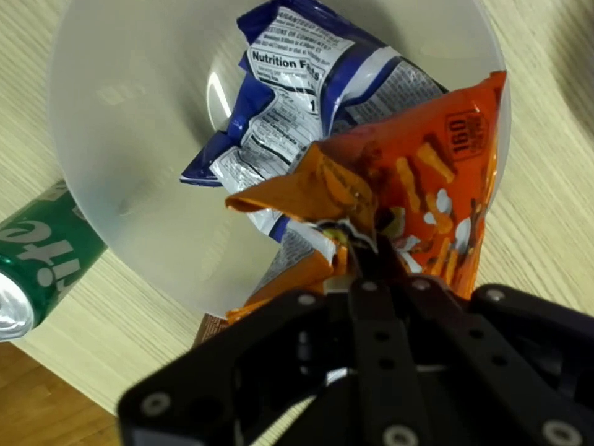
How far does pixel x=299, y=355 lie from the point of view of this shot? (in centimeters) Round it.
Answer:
Roughly 12 centimeters from the viewpoint.
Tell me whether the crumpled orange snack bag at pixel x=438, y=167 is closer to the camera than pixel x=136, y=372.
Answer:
Yes.
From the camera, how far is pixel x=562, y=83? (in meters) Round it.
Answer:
Close to 0.25 meters.
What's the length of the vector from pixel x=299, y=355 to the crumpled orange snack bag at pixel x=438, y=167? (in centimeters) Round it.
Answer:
Close to 8 centimeters.
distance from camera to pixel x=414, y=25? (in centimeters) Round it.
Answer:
About 24 centimeters.
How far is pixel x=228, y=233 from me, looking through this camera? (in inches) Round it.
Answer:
It's about 11 inches away.
